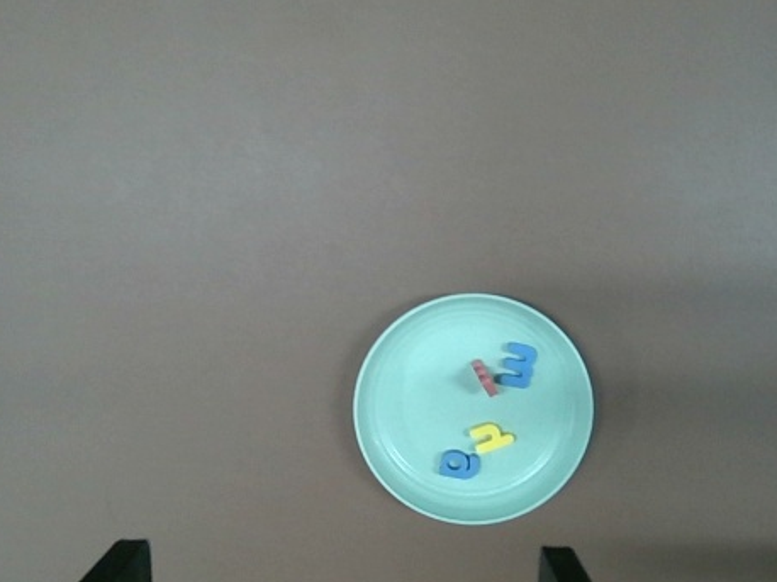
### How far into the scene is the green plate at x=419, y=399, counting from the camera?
It's 0.576 meters away.

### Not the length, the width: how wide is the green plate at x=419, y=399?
0.200 meters or so.

